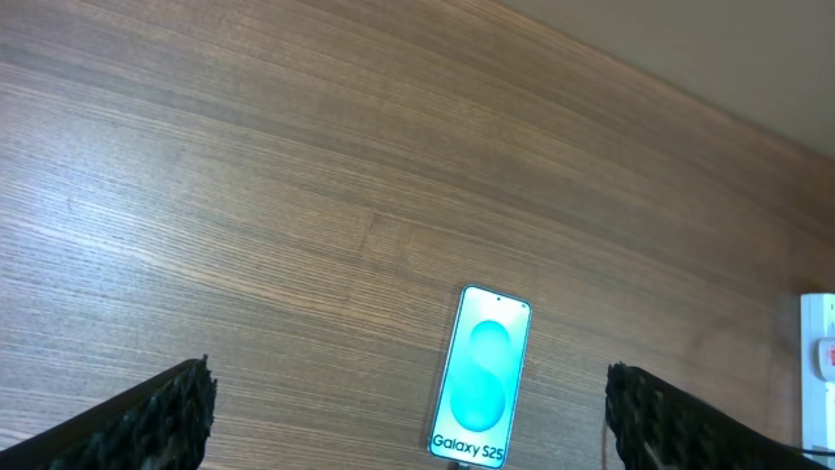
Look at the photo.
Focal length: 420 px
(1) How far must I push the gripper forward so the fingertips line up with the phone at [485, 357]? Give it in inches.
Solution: ~8.6 in
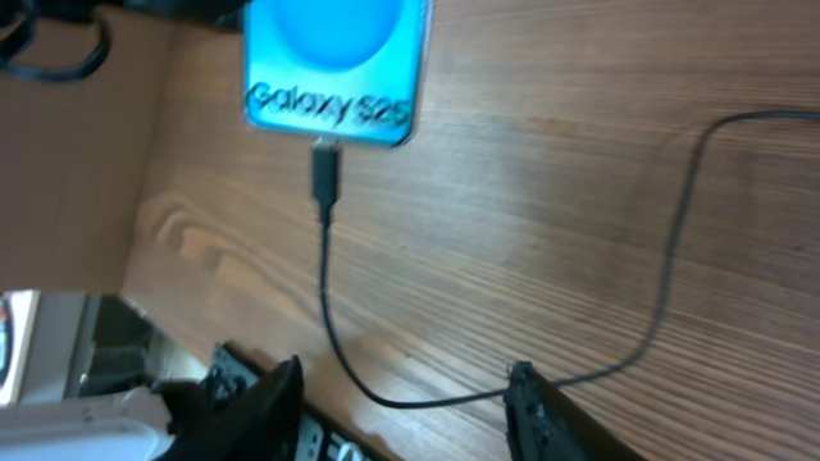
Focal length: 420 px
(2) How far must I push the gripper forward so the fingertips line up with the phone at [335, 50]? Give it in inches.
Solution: ~3.5 in
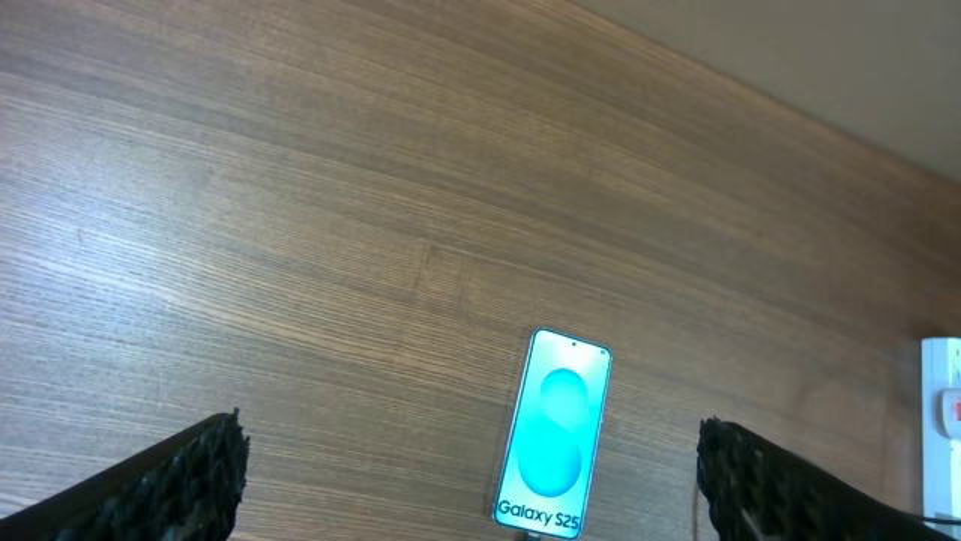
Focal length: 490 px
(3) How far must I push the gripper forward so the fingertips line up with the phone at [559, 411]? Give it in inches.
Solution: ~8.6 in
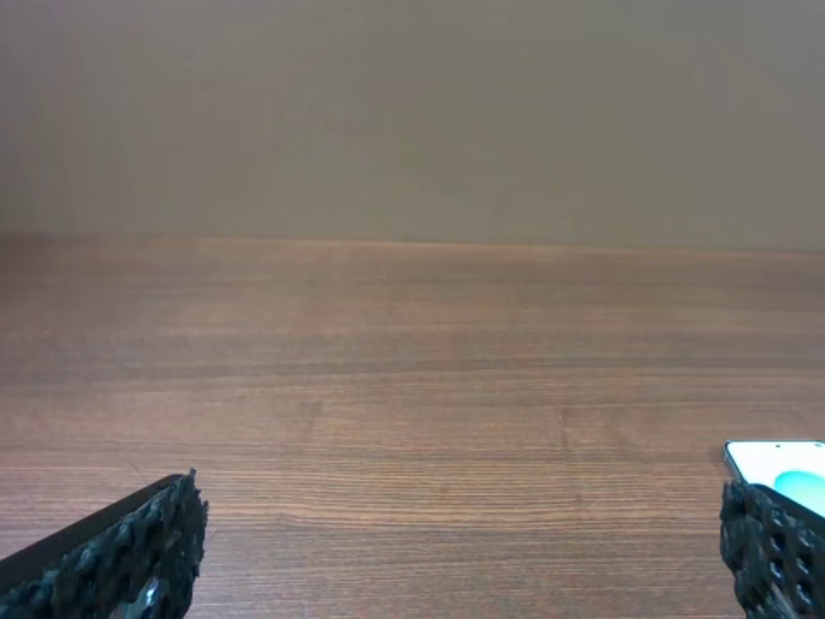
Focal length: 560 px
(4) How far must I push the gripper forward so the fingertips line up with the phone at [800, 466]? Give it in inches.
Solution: ~7.4 in
